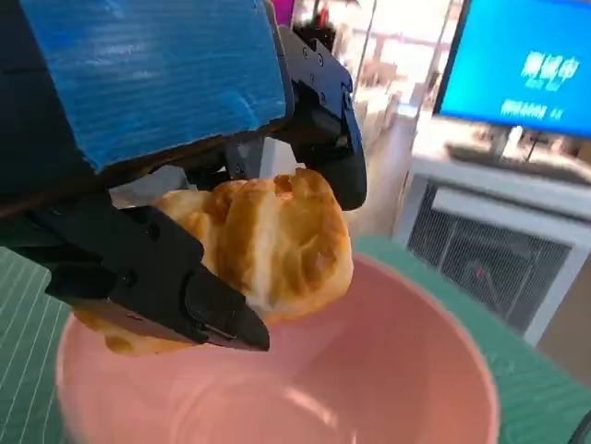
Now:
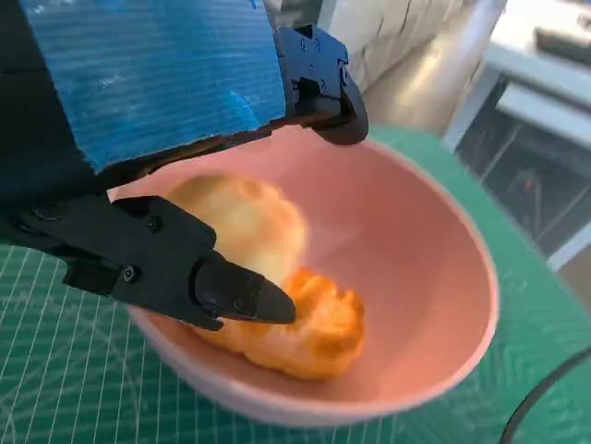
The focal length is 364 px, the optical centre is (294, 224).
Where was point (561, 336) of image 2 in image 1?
[567, 413]
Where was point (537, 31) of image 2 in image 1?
[447, 144]
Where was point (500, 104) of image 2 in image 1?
[435, 205]
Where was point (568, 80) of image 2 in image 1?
[484, 180]
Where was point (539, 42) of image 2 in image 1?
[452, 153]
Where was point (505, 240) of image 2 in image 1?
[480, 323]
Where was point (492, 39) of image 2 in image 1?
[413, 154]
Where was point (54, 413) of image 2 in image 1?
out of view
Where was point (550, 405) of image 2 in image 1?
out of view
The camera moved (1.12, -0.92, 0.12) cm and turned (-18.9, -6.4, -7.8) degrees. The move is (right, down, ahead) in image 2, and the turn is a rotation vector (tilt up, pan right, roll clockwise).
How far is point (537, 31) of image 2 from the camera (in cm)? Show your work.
Same point in image 1: (447, 144)
Lens distortion: small
With the camera's turn undone = (447, 144) rotated by (18.9, 6.4, 7.8) degrees = (544, 24)
Parallax in x = 544 - 537 = 7 px, too small to triangulate
Depth ≈ 92.0 cm
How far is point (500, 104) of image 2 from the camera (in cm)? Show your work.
Same point in image 1: (435, 205)
Lens distortion: small
With the camera's turn undone = (435, 205) rotated by (18.9, 6.4, 7.8) degrees = (506, 99)
Parallax in x = 506 - 500 = 6 px, too small to triangulate
Depth ≈ 88.5 cm
